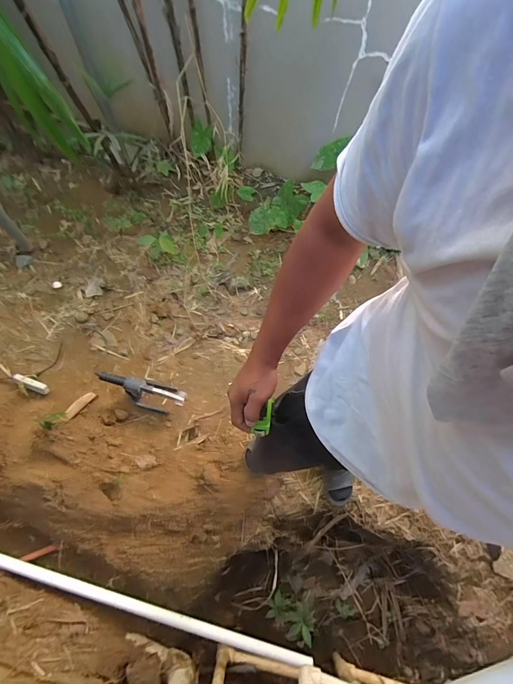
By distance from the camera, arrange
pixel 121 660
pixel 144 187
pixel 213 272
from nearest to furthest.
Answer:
pixel 121 660, pixel 213 272, pixel 144 187

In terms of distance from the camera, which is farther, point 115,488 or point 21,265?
point 21,265

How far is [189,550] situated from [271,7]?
196.8 centimetres

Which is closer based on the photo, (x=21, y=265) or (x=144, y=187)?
(x=21, y=265)

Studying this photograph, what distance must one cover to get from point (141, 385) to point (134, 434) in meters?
0.196

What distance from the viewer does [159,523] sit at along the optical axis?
44.32 inches

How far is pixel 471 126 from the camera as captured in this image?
0.522ft

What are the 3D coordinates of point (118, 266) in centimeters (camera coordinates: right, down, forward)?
(-68.2, -37.8, 161.2)

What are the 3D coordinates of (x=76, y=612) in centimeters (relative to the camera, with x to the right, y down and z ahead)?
(-57.4, 86.1, 108.3)

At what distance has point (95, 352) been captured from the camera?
1.423 meters

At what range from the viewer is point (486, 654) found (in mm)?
1053

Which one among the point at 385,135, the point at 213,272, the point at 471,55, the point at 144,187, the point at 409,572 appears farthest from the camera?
the point at 144,187

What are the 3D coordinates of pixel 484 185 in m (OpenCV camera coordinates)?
(0.118, -0.081, 0.161)

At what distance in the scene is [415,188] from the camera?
0.190 meters

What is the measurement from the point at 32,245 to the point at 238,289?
1066 millimetres

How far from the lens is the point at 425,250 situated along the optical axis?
19.5 centimetres

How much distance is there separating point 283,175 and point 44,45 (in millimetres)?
1217

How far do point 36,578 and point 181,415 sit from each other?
68.4 centimetres

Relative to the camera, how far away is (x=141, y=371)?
4.519 feet

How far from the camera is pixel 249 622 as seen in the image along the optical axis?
1315mm

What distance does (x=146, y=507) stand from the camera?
44.14 inches

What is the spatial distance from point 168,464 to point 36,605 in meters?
0.550

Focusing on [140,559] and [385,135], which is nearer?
[385,135]
